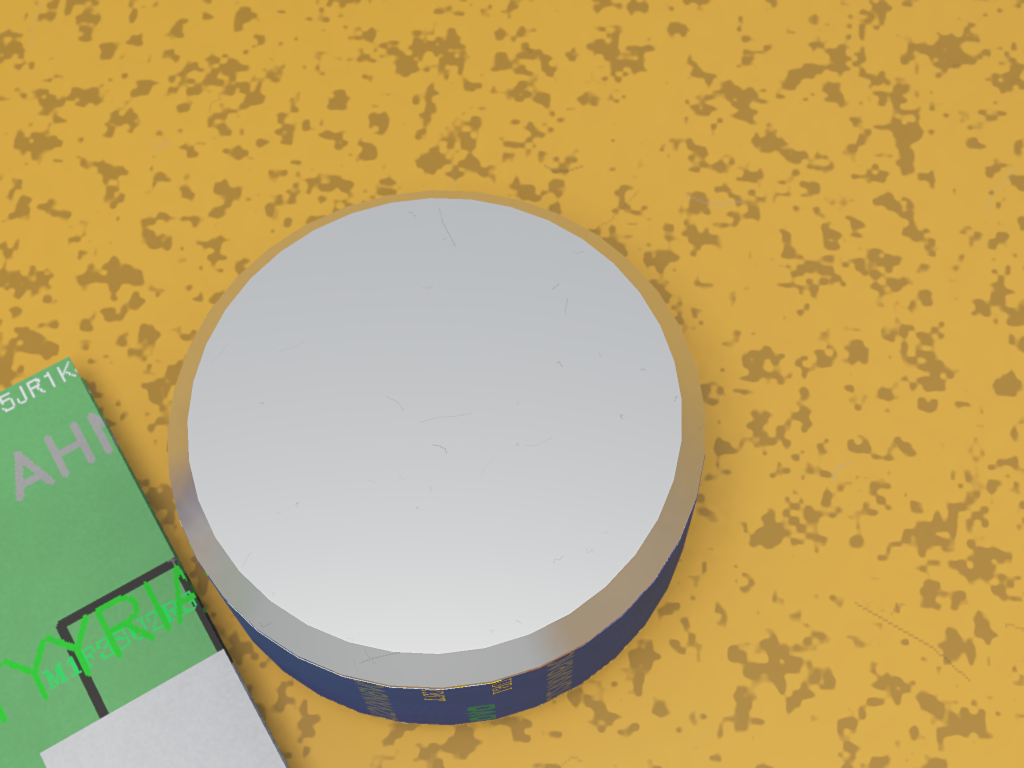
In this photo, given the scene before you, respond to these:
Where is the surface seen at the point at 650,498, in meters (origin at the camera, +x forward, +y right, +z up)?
(0.229, 0.021, -0.017)

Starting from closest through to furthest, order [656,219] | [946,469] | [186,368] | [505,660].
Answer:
[505,660] → [186,368] → [946,469] → [656,219]

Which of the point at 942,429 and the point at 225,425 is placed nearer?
the point at 225,425

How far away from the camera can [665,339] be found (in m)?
0.240

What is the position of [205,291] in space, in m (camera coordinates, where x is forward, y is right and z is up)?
(0.285, -0.058, 0.017)

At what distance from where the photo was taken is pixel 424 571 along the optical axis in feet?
0.739

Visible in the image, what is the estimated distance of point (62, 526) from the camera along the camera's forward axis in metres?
0.256

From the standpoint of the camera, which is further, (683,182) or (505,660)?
(683,182)

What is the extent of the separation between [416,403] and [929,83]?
13.3cm

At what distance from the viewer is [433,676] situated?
0.727 ft

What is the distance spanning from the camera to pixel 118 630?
248 millimetres

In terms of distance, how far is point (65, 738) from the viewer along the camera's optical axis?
0.791 feet

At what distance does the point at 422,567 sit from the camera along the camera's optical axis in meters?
0.226

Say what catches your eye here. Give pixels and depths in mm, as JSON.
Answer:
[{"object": "can", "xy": [439, 454], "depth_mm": 233}]

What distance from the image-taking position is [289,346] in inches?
9.49

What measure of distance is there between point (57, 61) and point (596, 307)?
13.5 cm

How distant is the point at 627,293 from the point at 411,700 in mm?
72

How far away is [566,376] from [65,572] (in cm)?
9.0
